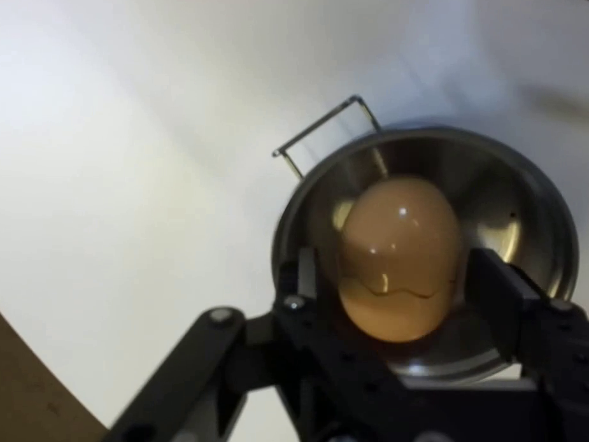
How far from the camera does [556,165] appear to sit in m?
0.179

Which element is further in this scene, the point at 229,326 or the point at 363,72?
the point at 363,72

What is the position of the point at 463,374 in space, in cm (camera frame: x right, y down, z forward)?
(6.4, 5.8, 17.4)

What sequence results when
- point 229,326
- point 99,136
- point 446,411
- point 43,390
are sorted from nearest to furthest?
point 446,411, point 229,326, point 99,136, point 43,390

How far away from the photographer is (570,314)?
0.119m

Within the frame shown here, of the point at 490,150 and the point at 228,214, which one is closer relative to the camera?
the point at 490,150

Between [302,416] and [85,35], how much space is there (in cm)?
17.0

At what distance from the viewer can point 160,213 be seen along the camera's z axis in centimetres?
22.0

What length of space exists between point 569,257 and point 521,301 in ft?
0.147

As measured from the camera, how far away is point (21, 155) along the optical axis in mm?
220

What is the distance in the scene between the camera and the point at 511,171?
0.168 metres

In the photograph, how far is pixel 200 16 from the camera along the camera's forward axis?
18.1 centimetres

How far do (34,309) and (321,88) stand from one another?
0.647ft

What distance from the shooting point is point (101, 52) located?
194 mm

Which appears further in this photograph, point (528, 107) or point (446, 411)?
point (528, 107)

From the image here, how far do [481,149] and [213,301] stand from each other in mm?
145

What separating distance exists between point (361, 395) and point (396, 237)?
0.260 feet

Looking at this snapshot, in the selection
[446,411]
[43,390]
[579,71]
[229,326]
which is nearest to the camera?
[446,411]

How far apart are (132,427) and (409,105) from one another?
0.146 metres

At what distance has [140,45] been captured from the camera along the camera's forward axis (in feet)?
0.622

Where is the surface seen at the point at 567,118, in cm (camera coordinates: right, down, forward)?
(10.2, -3.8, 17.2)

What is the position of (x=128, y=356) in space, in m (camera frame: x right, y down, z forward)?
(-0.092, 0.076, 0.262)

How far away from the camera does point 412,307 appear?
0.533 ft
